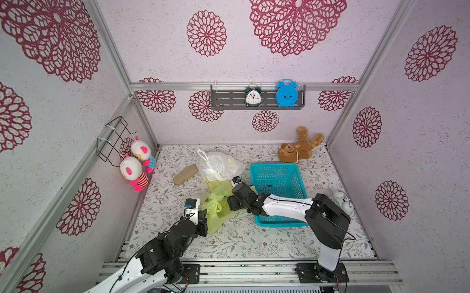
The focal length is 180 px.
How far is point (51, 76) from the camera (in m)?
0.556
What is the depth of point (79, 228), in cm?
66.7
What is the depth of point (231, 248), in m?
0.825
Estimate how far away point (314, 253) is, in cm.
81.1
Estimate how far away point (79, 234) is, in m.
0.666
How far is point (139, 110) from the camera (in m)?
1.038
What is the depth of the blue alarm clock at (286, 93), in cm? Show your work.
Opposite edges: (275, 93), (298, 93)
Physical size ≈ 11.2 cm
Size in pixels = 298 - 275 = 23 px
Depth = focal length * physical size / size in pixels = 180 * 11.2 / 23 = 87.7 cm
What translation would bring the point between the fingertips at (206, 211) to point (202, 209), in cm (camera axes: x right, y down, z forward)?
-1.2, -1.6, -2.3
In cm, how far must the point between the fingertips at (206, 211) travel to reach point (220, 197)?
8.3
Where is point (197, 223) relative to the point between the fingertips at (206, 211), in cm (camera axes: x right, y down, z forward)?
-1.7, 1.4, -10.2
